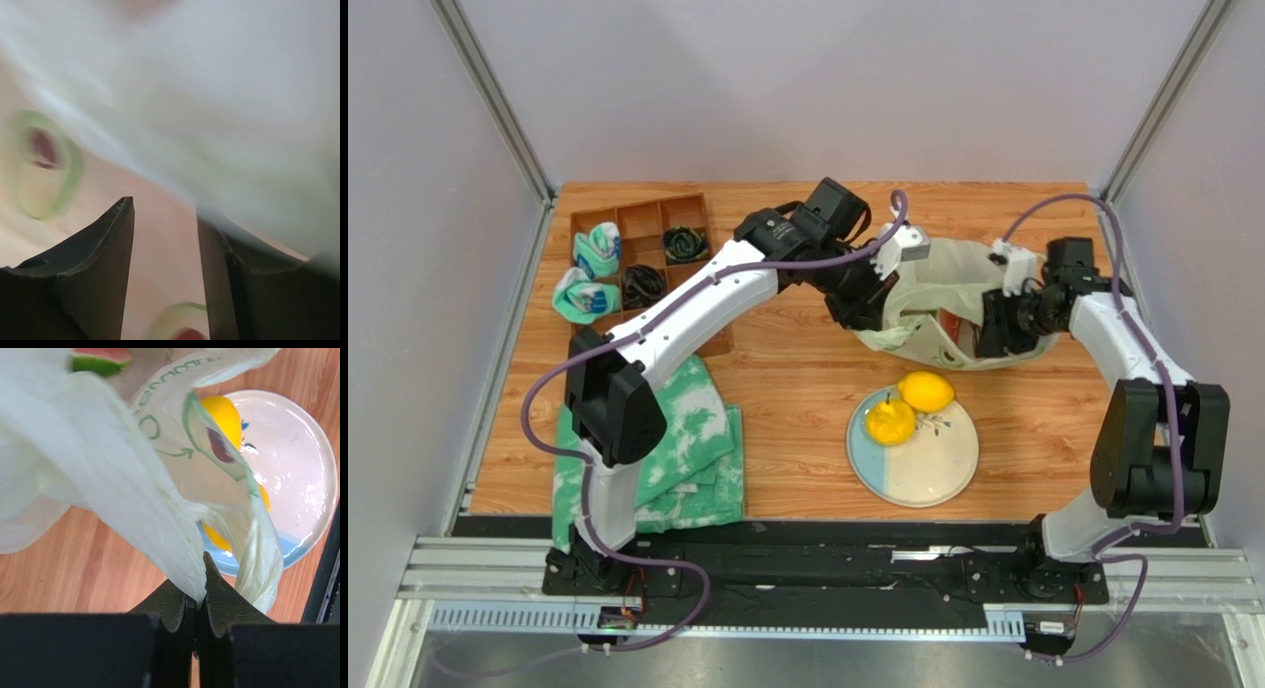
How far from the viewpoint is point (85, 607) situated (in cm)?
33.8

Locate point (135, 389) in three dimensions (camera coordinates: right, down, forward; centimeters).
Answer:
(-3.5, -13.4, 32.3)

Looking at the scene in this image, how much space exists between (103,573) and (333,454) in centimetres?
29.6

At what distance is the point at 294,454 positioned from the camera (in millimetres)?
346

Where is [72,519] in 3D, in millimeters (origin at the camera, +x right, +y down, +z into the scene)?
(-99, 1, 327)

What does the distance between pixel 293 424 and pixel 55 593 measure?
1.053ft

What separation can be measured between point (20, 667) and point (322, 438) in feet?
1.256

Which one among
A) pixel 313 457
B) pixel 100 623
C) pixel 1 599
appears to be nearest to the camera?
pixel 100 623

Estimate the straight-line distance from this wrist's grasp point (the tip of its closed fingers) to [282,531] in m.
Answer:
0.238

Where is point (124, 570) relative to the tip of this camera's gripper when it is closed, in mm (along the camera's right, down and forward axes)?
(-62, 38, 192)

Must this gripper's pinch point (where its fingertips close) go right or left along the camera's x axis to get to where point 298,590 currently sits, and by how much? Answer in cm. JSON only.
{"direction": "right", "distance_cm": 14.9}

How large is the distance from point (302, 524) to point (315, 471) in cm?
6.5

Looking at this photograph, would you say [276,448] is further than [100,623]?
Yes

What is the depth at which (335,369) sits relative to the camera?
351mm

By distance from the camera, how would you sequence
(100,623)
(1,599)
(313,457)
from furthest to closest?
(313,457)
(1,599)
(100,623)

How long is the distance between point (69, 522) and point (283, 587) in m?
0.260

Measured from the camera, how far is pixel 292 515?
0.354 meters

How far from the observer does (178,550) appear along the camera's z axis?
9.5cm

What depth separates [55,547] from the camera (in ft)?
1.075

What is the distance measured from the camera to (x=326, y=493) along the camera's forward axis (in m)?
0.357

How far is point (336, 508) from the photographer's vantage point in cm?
38.0

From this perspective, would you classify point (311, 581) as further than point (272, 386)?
Yes

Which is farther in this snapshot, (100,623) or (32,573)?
(32,573)

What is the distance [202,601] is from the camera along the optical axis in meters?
0.089

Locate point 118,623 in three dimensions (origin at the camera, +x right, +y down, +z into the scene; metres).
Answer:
(-0.006, 0.012, 0.034)

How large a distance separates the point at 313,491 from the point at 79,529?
0.271 meters

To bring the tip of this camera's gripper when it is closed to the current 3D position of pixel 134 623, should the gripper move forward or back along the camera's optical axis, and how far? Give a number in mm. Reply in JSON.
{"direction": "back", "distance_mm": 114}
